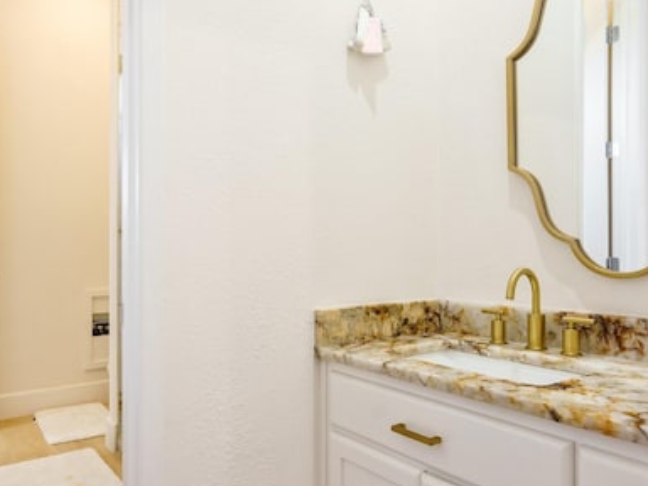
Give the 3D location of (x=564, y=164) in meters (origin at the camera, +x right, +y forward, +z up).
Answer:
(0.70, 1.71, 0.23)

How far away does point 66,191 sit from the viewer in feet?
11.3

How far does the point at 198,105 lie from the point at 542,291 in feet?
3.82

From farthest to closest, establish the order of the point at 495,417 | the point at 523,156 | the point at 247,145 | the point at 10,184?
the point at 10,184 → the point at 523,156 → the point at 247,145 → the point at 495,417

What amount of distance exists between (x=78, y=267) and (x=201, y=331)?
8.03 feet

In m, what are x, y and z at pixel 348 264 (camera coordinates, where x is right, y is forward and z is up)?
(0.07, 1.75, -0.07)

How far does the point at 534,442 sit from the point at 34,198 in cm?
320

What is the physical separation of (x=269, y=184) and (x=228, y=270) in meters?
0.28

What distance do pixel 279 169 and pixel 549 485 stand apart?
1.00 m

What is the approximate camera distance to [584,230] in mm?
1661

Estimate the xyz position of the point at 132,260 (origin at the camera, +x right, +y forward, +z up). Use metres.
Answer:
(-0.49, 1.36, -0.05)

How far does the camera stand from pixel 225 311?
1.48 metres

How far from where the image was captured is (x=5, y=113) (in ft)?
10.4

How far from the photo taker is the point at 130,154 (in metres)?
1.35

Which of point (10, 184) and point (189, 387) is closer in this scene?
point (189, 387)

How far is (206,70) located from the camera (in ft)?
4.72

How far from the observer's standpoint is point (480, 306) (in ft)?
6.21

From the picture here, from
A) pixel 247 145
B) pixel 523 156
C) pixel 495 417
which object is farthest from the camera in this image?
pixel 523 156

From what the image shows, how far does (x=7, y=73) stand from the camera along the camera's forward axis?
3.17 metres

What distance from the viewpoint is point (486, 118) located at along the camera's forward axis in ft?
6.22

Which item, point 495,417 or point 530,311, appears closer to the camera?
point 495,417

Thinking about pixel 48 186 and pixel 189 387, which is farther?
pixel 48 186

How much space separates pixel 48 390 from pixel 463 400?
9.80 ft
